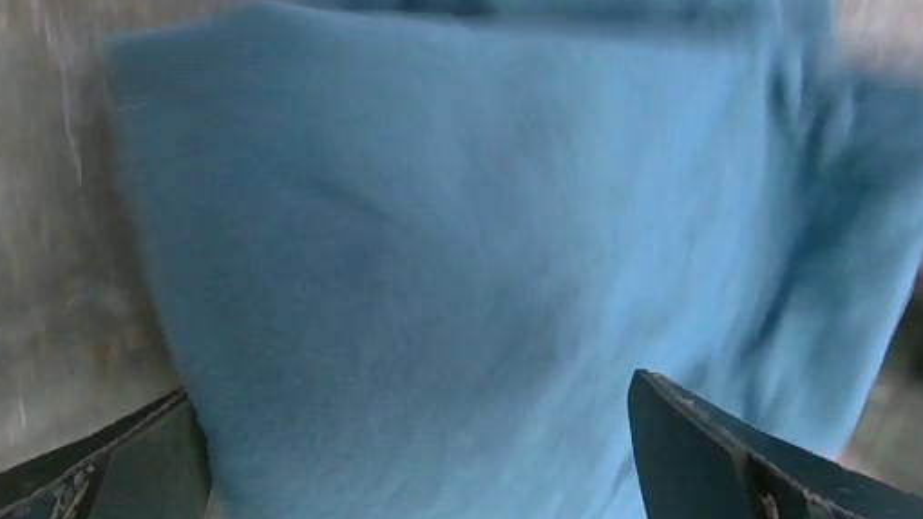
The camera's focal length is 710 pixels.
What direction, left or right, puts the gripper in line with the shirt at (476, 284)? Should be right.
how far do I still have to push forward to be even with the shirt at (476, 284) Approximately 0.022 metres.
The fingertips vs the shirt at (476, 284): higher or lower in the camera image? The fingertips are lower in the camera image.
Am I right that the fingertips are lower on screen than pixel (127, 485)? No.
